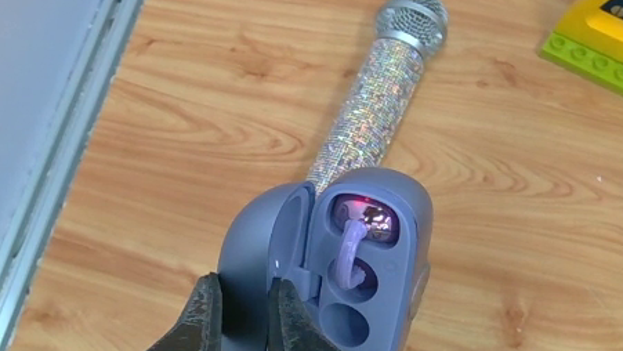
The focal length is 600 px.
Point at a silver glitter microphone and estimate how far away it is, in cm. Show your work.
Location: (412, 17)
Edges: (353, 82), (407, 106)
Apparent size = sqrt((407 - 353)**2 + (106 - 82)**2) = 59 px
Physical size ~ 3.9 cm
Depth = focal length * physical size / apparent size = 600 * 3.9 / 59 = 39.7 cm
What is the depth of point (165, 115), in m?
0.455
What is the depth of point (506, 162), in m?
0.413
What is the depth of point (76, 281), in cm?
42.4
